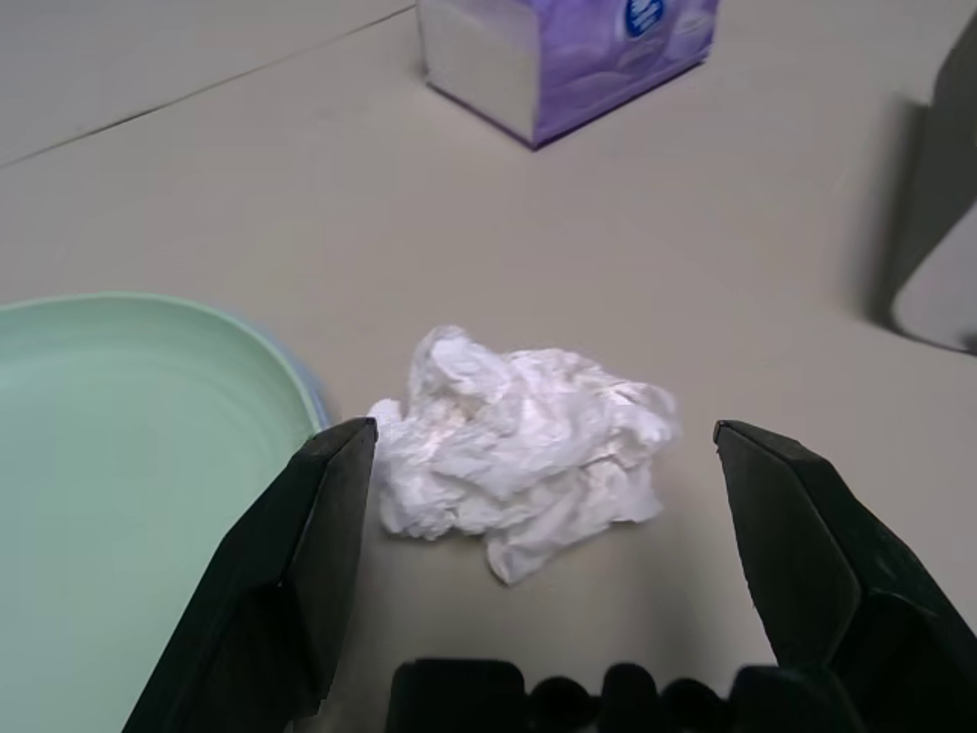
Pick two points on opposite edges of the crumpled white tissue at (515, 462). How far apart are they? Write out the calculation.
Real size ≈ 6.0 cm
Endpoints: (491, 570), (540, 350)
Size in the image = √((540 − 491)² + (570 − 350)²) = 225 px
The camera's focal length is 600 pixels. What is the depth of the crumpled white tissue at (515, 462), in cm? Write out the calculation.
Depth = focal length × real size / size in the image = 600 × 6.0 / 225 = 16.0 cm
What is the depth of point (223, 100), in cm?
33.7
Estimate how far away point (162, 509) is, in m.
0.173
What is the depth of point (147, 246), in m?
0.261
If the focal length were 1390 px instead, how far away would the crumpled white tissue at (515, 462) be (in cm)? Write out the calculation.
Depth = focal length × real size / size in the image = 1390 × 6.0 / 225 = 37.1 cm
